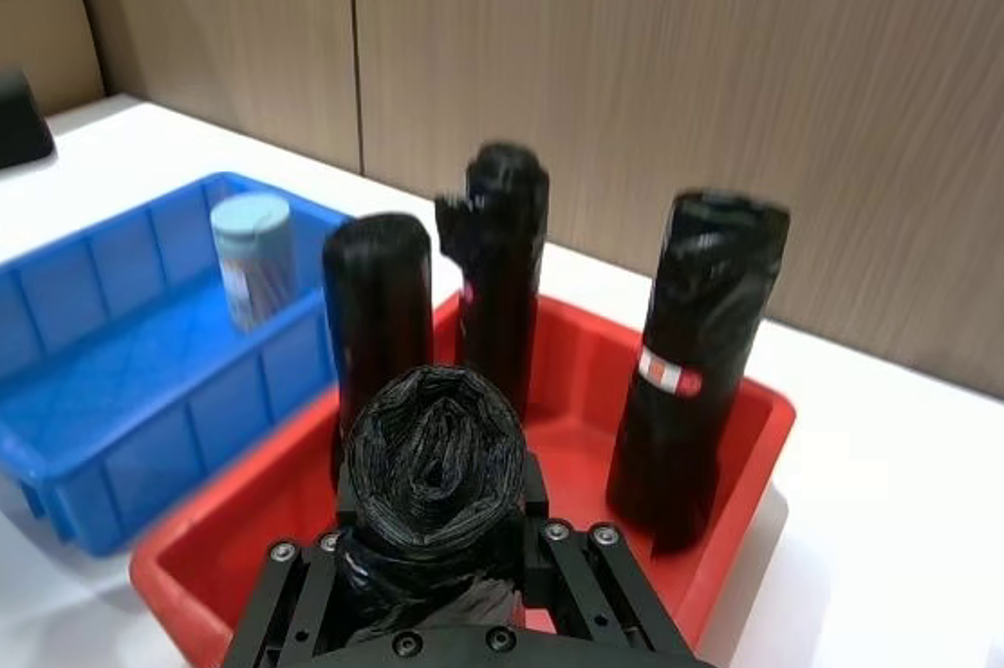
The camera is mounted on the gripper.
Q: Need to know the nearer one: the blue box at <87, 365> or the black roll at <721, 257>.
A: Going with the black roll.
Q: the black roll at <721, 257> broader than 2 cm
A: Yes
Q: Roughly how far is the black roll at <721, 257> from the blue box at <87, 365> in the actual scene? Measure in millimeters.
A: The distance is about 373 mm.
